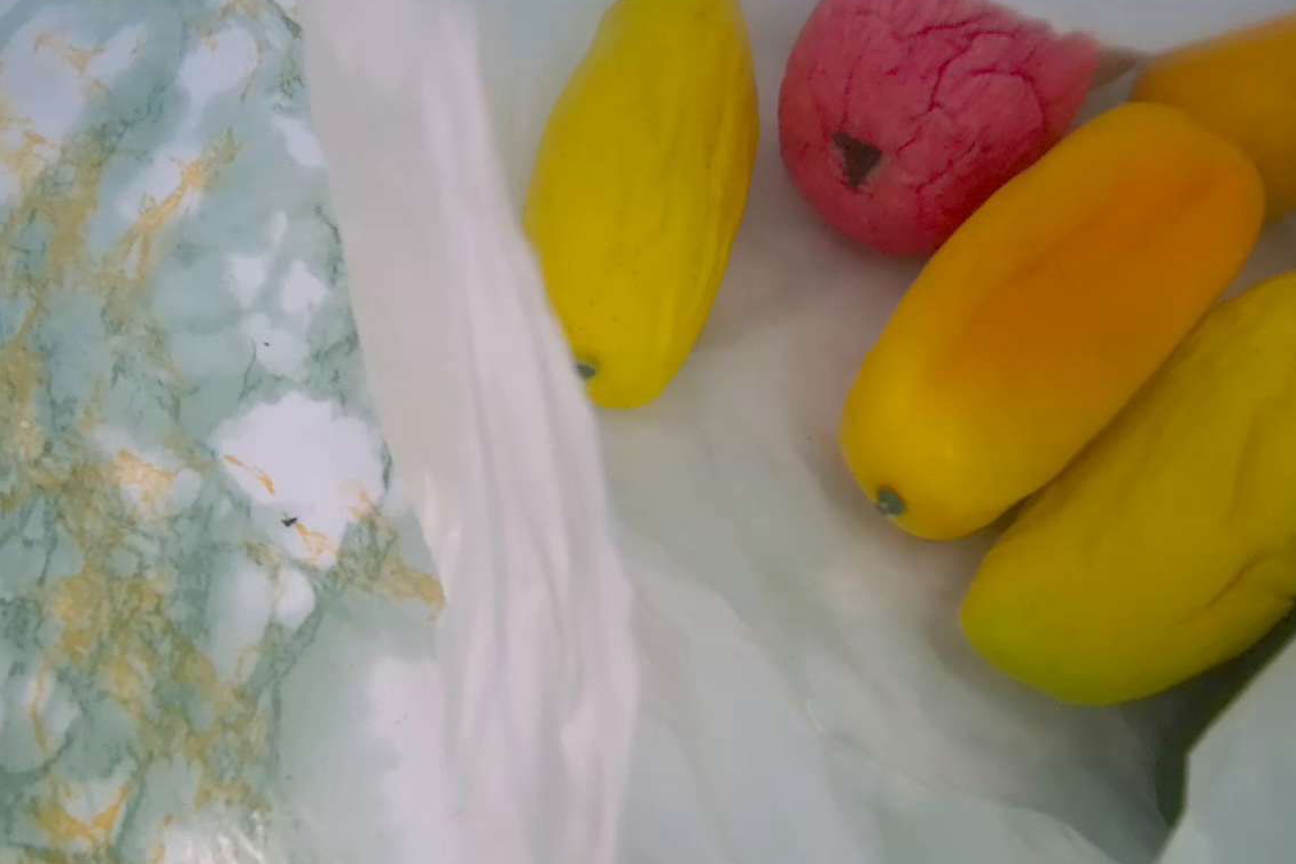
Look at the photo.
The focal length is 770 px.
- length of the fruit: 110 mm
